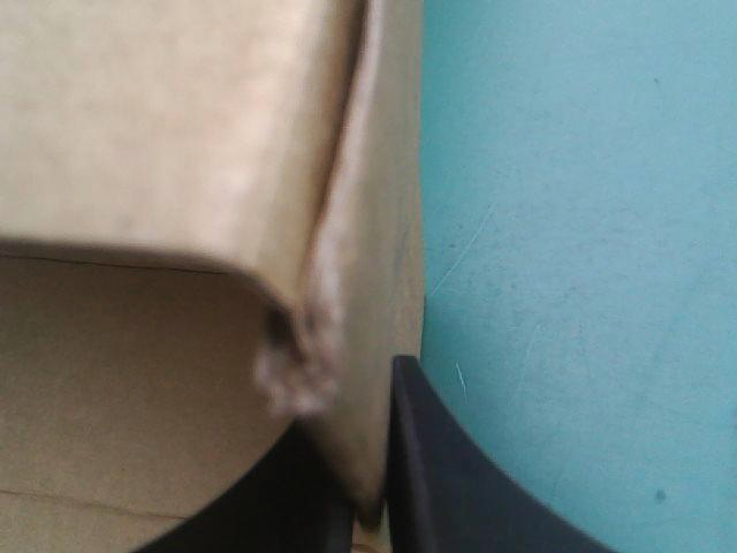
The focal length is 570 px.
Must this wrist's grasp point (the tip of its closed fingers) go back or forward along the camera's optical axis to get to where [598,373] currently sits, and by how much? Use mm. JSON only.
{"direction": "forward", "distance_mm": 86}

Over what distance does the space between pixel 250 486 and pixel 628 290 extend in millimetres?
184

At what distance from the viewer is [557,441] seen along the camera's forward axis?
20.3 cm

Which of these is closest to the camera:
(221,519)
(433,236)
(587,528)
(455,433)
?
(221,519)

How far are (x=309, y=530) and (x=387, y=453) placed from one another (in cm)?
3.4

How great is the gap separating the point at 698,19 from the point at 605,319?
0.472 feet

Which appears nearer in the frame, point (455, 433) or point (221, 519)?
point (221, 519)

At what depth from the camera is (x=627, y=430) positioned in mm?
200

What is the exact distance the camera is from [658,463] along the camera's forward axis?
0.194m

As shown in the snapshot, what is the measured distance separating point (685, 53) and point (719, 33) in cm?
1.7

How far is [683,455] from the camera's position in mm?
193

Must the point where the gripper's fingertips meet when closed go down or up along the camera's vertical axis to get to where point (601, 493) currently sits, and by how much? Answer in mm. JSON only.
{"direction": "down", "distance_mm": 50}

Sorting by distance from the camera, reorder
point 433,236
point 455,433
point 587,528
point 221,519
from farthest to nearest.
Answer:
point 433,236, point 587,528, point 455,433, point 221,519

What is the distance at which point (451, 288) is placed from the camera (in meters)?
0.234

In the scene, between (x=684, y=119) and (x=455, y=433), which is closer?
(x=455, y=433)

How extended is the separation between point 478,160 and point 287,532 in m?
0.211

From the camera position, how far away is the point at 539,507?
0.230ft

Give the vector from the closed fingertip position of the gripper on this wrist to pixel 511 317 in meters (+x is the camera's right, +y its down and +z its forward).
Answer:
(0.055, -0.006, 0.101)

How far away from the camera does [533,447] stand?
8.06 inches

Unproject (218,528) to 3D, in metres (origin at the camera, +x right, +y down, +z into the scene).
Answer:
(-0.016, 0.030, 0.063)

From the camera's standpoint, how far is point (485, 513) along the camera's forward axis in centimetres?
6.8

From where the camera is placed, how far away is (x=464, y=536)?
6.2 centimetres

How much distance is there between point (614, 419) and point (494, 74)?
0.158 metres

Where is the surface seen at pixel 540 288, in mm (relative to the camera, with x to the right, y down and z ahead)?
(68, 15, 225)

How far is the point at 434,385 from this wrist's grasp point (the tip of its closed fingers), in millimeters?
104

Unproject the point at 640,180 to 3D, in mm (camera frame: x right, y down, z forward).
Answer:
(110, -28, 232)
